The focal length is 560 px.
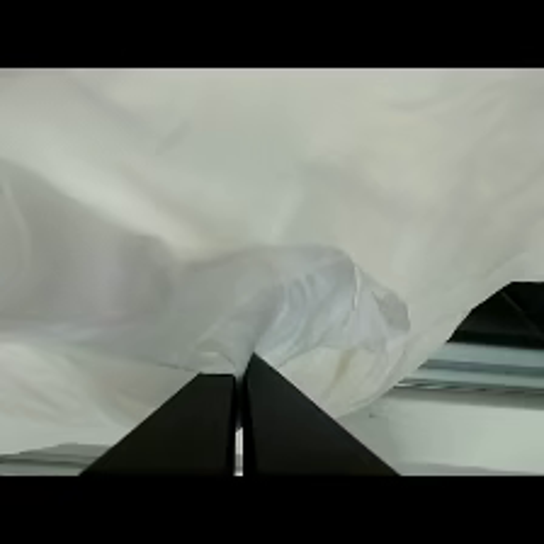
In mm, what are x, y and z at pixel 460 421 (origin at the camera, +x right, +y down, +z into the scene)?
(168, 90, 419)

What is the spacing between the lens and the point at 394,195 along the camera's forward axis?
0.33 m

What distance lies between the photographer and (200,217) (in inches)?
12.44

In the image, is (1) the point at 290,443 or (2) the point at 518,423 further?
(2) the point at 518,423

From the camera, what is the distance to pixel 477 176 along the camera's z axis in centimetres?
32.6

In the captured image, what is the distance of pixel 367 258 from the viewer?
32.9 centimetres

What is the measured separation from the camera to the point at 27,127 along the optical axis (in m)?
0.29

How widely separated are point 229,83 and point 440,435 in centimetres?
29.9

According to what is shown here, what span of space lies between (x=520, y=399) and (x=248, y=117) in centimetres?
28.7

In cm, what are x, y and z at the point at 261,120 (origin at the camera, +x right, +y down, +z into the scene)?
(1.4, -10.0, 30.6)

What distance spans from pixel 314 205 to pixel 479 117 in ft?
0.34

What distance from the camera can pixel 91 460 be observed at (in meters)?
0.44

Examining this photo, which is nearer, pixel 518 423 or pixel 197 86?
pixel 197 86

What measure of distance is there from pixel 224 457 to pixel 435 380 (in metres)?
0.33

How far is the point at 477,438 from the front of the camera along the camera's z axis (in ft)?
1.40

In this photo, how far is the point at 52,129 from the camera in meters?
0.29

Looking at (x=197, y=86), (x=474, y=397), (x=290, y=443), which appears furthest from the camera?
(x=474, y=397)

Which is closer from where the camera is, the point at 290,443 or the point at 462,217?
the point at 290,443

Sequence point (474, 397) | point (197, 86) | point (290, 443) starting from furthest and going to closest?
point (474, 397)
point (197, 86)
point (290, 443)

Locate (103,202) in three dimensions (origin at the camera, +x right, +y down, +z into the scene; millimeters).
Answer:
(-73, -55, 307)

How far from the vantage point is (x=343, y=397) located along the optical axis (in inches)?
13.37

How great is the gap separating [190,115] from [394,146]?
0.12 metres

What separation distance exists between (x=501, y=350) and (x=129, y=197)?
0.28m
